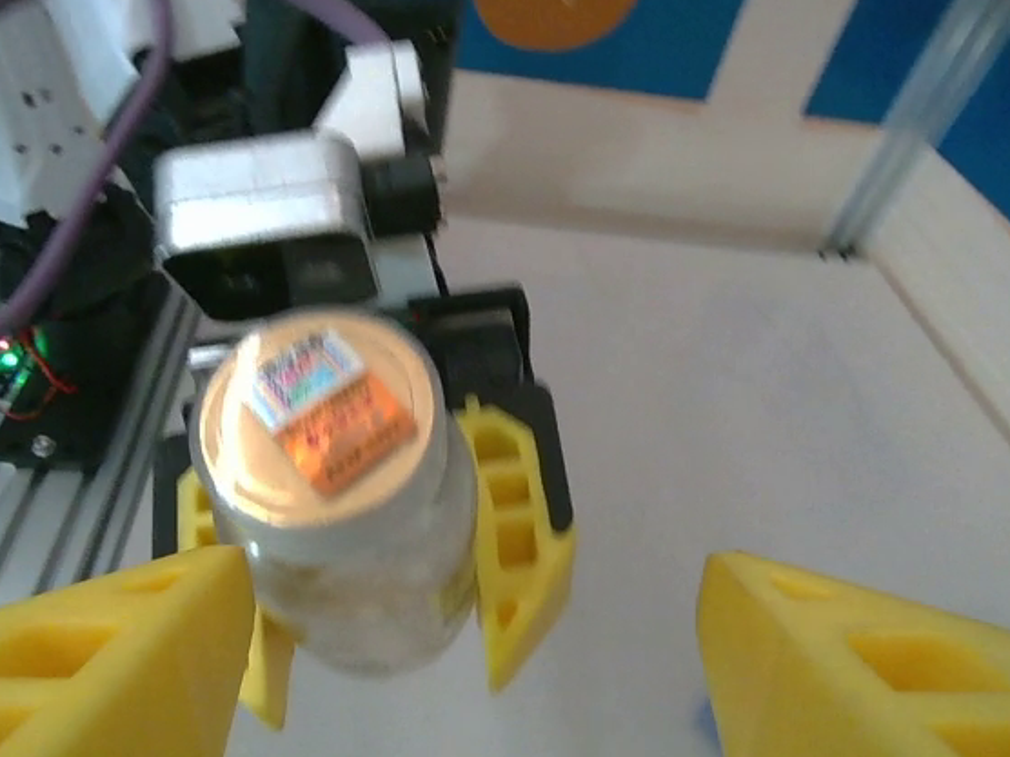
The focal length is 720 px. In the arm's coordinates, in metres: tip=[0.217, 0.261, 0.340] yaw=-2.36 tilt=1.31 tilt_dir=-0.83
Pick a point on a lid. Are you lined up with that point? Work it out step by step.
Lid: at (246, 454)
Spot straight below the gripper: below the image
Offset right in the image: about -0.034 m
Offset up in the image: about 0.018 m
Image right, in the arm's axes = (cos(yaw), sin(yaw)) = (cos(-2.36), sin(-2.36)) = (-0.710, -0.704)
Image up, in the arm's axes = (-sin(yaw), cos(yaw)) = (0.704, -0.710)
Move = offset right * image right + offset up * image up = -0.034 * (-0.710, -0.704) + 0.018 * (0.704, -0.710) = (0.037, 0.011) m
Goal = tip + move = (0.217, 0.261) + (0.037, 0.011) = (0.254, 0.272) m
Distance to move = sqrt(0.037^2 + 0.011^2) = 0.039 m
Lined up (within 0.02 m)? 0.039 >= 0.02, so no
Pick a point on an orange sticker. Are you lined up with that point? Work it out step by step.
Orange sticker: at (355, 427)
Spot straight below the gripper: below the image
Offset right in the image: about -0.020 m
Offset up in the image: about 0.023 m
Image right, in the arm's axes = (cos(yaw), sin(yaw)) = (cos(-2.36), sin(-2.36)) = (-0.710, -0.704)
Image up, in the arm's axes = (-sin(yaw), cos(yaw)) = (0.704, -0.710)
Move = offset right * image right + offset up * image up = -0.020 * (-0.710, -0.704) + 0.023 * (0.704, -0.710) = (0.030, -0.002) m
Goal = tip + move = (0.217, 0.261) + (0.030, -0.002) = (0.247, 0.259) m
Distance to move = sqrt(0.030^2 + (-0.002)^2) = 0.030 m
Lined up (within 0.02 m)? 0.030 >= 0.02, so no
